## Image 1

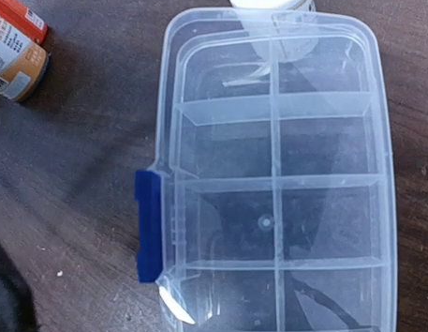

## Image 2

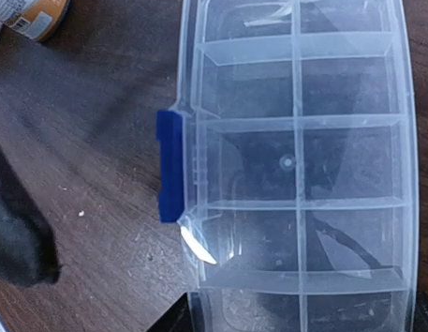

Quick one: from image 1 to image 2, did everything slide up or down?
up
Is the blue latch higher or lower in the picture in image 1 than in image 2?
lower
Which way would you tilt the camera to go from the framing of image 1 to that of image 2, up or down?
down
